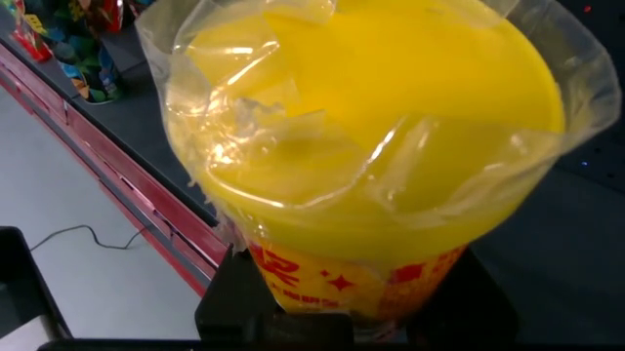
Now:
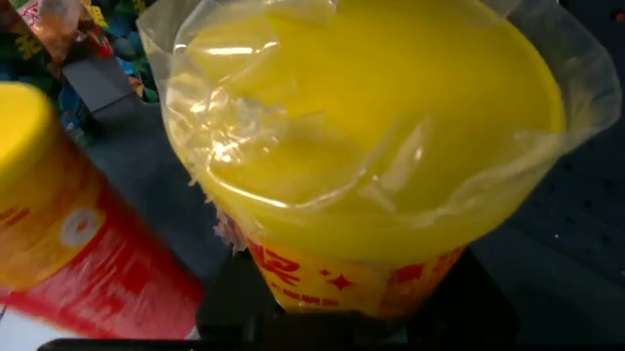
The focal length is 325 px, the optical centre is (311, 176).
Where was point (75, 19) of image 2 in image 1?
out of view
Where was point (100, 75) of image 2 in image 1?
[116, 47]
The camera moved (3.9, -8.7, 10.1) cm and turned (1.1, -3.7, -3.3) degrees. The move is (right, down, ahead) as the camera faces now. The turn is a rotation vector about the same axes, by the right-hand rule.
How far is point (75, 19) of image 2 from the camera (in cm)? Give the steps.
In image 1: out of view, so can't triangulate
Depth ≈ 55.3 cm
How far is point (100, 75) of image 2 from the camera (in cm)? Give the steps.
In image 1: (116, 47)
Lens distortion: small
Corrected for the turn = (116, 47) rotated by (-1.1, 3.7, 3.3) degrees = (152, 49)
Shift in x = 152 - 100 = 52 px
Pixels from centre = 152 - 311 = -159 px
Depth = (focal length · move right - pixels from centre · move ahead) / shift = (325 · 3.9 - (-159) · 10.1) / 52 = (1267.5 - (-1605.9)) / 52 = 2873.4 / 52 = 55.3 cm
